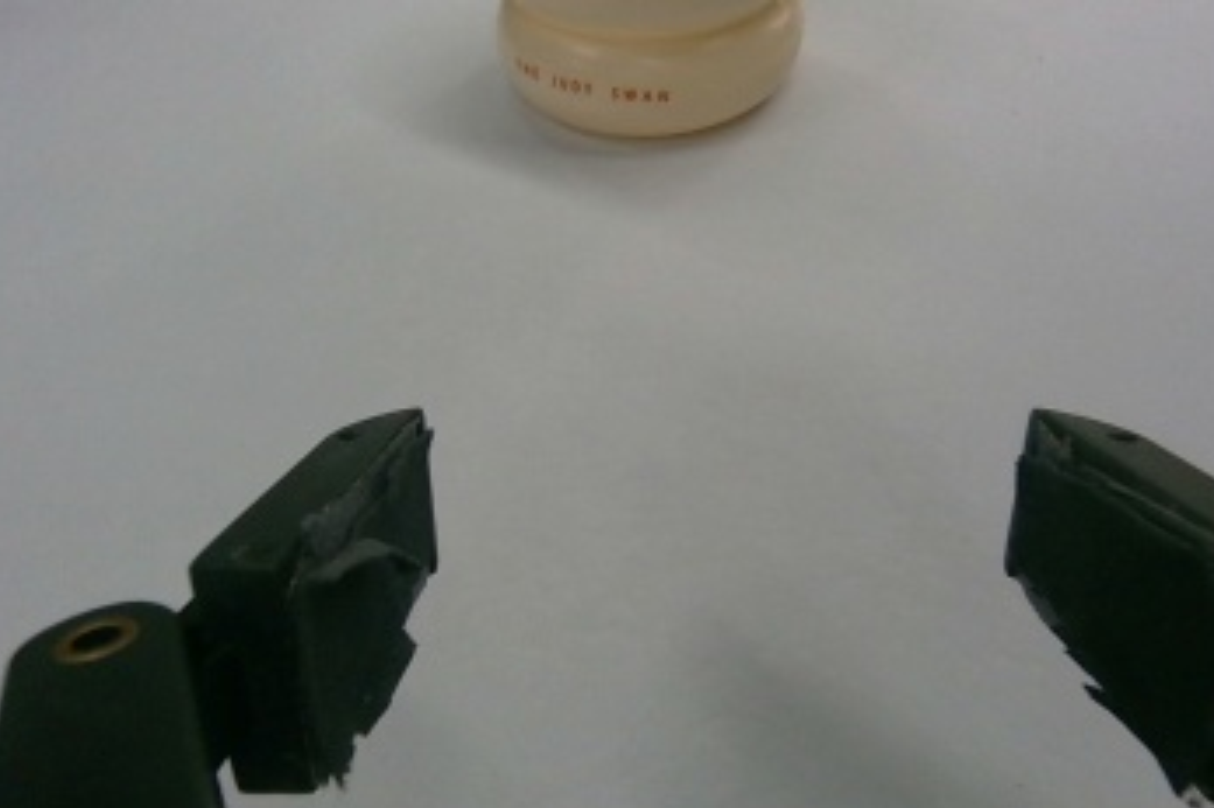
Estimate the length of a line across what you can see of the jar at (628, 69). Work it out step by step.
Physical size ≈ 8.8 cm
Edge pixels: (512, 69), (788, 69)
Size in pixels = 788 - 512 = 276 px
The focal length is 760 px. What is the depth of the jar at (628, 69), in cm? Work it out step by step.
Depth = focal length * physical size / size in pixels = 760 * 8.8 / 276 = 24.2 cm
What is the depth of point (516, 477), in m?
0.176
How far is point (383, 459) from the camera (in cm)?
8.5
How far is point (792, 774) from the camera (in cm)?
13.7
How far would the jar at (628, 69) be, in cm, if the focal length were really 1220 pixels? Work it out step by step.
Depth = focal length * physical size / size in pixels = 1220 * 8.8 / 276 = 38.9 cm
